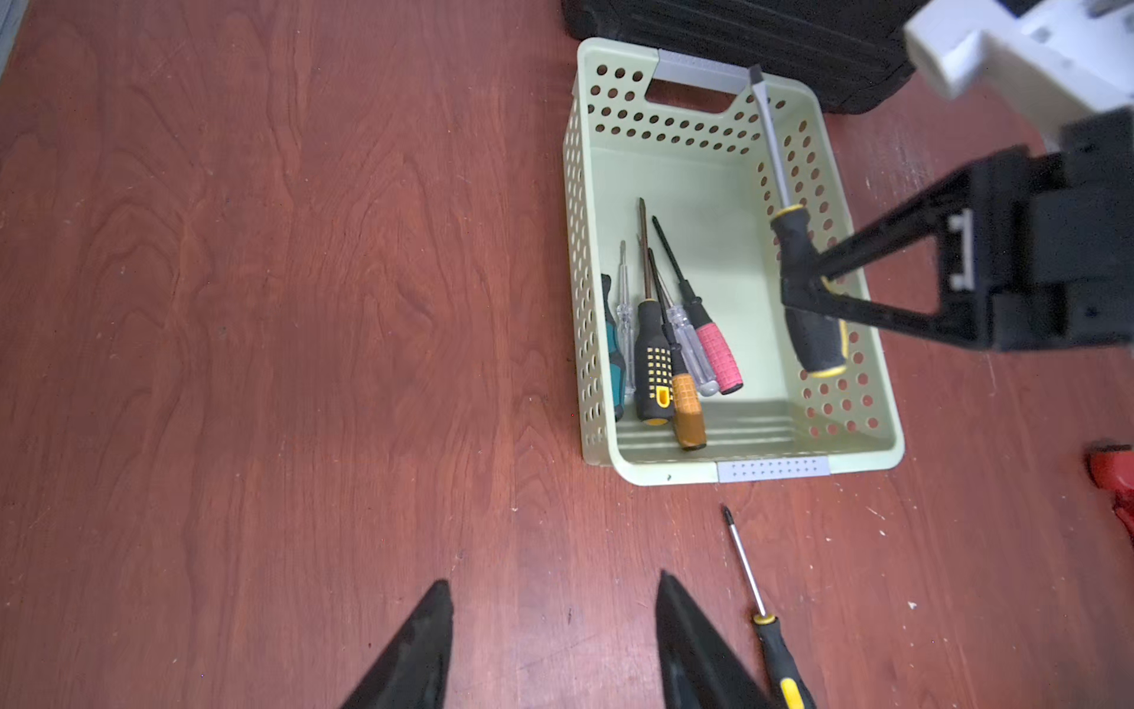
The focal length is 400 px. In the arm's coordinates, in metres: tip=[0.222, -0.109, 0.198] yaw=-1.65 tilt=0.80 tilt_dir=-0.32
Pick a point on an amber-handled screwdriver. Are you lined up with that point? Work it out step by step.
Amber-handled screwdriver: pixel (687, 405)
Spot straight below the gripper: (496, 523)
Gap right in the image ≈ 0.140 m
Gap up in the image ≈ 0.079 m
Image right, in the arm's axes = (cos(yaw), sin(yaw)) = (cos(-1.65), sin(-1.65)) = (-0.079, -0.997)
Image up, in the arm's axes = (-sin(yaw), cos(yaw)) = (0.997, -0.079)
Move = gap right × image right + gap up × image up = 0.140 × (-0.079, -0.997) + 0.079 × (0.997, -0.079) = (0.068, -0.146) m
Goal = tip + move = (0.222, -0.109) + (0.068, -0.146) = (0.290, -0.255) m
Distance to move = √(0.068² + (-0.146)²) = 0.161 m
Lined up (within 0.02 m)? 0.161 ≥ 0.02, so no
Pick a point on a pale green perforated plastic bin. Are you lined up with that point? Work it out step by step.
Pale green perforated plastic bin: pixel (793, 426)
Spot straight below the gripper: (496, 523)
Gap right in the image ≈ 0.246 m
Gap up in the image ≈ 0.068 m
Image right, in the arm's axes = (cos(yaw), sin(yaw)) = (cos(-1.65), sin(-1.65)) = (-0.079, -0.997)
Image up, in the arm's axes = (-sin(yaw), cos(yaw)) = (0.997, -0.079)
Move = gap right × image right + gap up × image up = 0.246 × (-0.079, -0.997) + 0.068 × (0.997, -0.079) = (0.048, -0.251) m
Goal = tip + move = (0.222, -0.109) + (0.048, -0.251) = (0.270, -0.360) m
Distance to move = √(0.048² + (-0.251)²) = 0.256 m
Lined up (within 0.02 m)? 0.256 ≥ 0.02, so no
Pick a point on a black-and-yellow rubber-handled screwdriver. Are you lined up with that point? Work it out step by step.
Black-and-yellow rubber-handled screwdriver: pixel (781, 668)
Spot straight below the gripper: (496, 523)
Gap right in the image ≈ 0.198 m
Gap up in the image ≈ -0.090 m
Image right, in the arm's axes = (cos(yaw), sin(yaw)) = (cos(-1.65), sin(-1.65)) = (-0.079, -0.997)
Image up, in the arm's axes = (-sin(yaw), cos(yaw)) = (0.997, -0.079)
Move = gap right × image right + gap up × image up = 0.198 × (-0.079, -0.997) + (-0.090) × (0.997, -0.079) = (-0.105, -0.190) m
Goal = tip + move = (0.222, -0.109) + (-0.105, -0.190) = (0.117, -0.299) m
Distance to move = √((-0.105)² + (-0.190)²) = 0.217 m
Lined up (within 0.02 m)? 0.217 ≥ 0.02, so no
